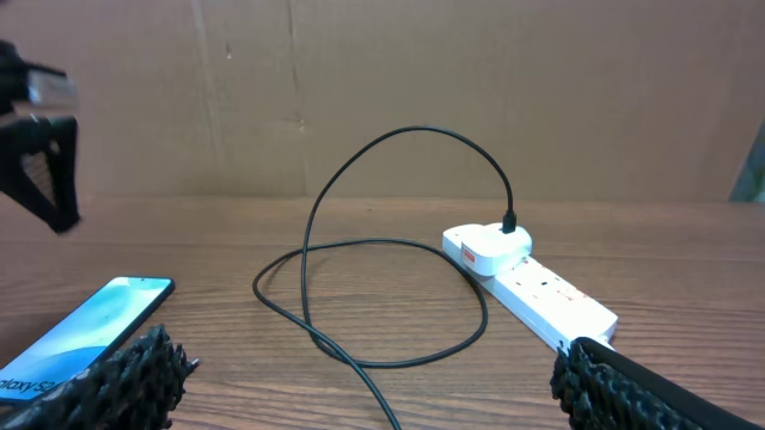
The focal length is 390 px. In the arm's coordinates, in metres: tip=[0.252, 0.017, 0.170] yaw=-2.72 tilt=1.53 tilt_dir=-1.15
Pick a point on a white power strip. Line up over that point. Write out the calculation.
White power strip: at (562, 314)
Spot straight below the gripper: below the image
Offset right in the image ≈ 0.154 m
Offset up in the image ≈ 0.191 m
Image right, in the arm's axes = (cos(yaw), sin(yaw)) = (cos(-2.72), sin(-2.72)) = (-0.912, -0.409)
Image up, in the arm's axes = (-sin(yaw), cos(yaw)) = (0.409, -0.912)
Move = offset right * image right + offset up * image up = 0.154 * (-0.912, -0.409) + 0.191 * (0.409, -0.912) = (-0.062, -0.237) m
Target = tip + move = (0.252, 0.017) + (-0.062, -0.237) = (0.190, -0.220) m
Distance to move = sqrt((-0.062)^2 + (-0.237)^2) = 0.245 m
Lined up to begin with (within 0.02 m)? 0.245 >= 0.02, so no
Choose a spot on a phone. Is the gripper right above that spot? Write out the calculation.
Phone: at (84, 339)
Spot straight below the gripper: below the image
Offset right in the image ≈ -0.271 m
Offset up in the image ≈ 0.186 m
Image right, in the arm's axes = (cos(yaw), sin(yaw)) = (cos(-2.72), sin(-2.72)) = (-0.912, -0.409)
Image up, in the arm's axes = (-sin(yaw), cos(yaw)) = (0.409, -0.912)
Move = offset right * image right + offset up * image up = -0.271 * (-0.912, -0.409) + 0.186 * (0.409, -0.912) = (0.323, -0.059) m
Target = tip + move = (0.252, 0.017) + (0.323, -0.059) = (0.575, -0.042) m
Distance to move = sqrt(0.323^2 + (-0.059)^2) = 0.328 m
Lined up (within 0.02 m)? 0.328 >= 0.02, so no
